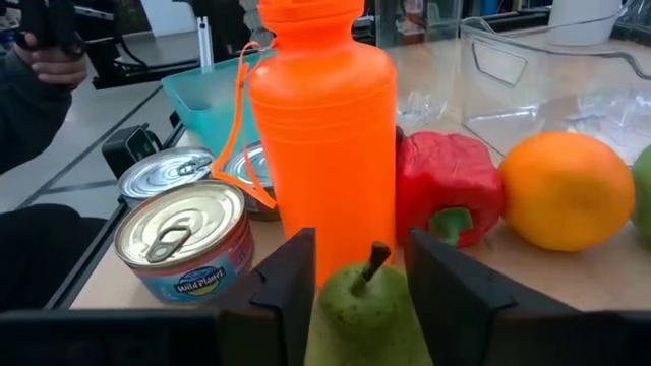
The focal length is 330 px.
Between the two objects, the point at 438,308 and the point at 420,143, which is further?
the point at 420,143

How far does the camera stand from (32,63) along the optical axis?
1.677 ft

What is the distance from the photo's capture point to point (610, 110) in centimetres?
38.2

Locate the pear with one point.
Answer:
[362, 311]

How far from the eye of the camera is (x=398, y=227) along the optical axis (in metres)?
0.213

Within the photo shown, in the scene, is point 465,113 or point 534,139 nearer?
point 534,139

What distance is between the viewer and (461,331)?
2.73 inches

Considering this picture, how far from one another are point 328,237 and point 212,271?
0.263 ft

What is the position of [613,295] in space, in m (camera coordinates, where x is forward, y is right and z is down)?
(0.180, 0.156, 0.060)

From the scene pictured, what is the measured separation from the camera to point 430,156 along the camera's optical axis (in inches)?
7.83

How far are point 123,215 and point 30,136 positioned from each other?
435 millimetres

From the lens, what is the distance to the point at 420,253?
89 millimetres

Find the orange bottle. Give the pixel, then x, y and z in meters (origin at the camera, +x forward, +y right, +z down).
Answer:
(326, 132), at (0.145, -0.001, -0.023)

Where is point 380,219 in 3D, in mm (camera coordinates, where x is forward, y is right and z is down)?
(182, 29, 19)

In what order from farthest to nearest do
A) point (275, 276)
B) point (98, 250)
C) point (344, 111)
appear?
point (98, 250) → point (344, 111) → point (275, 276)

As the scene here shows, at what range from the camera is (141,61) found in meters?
0.716

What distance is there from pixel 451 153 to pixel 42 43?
61.9cm

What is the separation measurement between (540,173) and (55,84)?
680 millimetres

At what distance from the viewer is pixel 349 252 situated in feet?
0.596
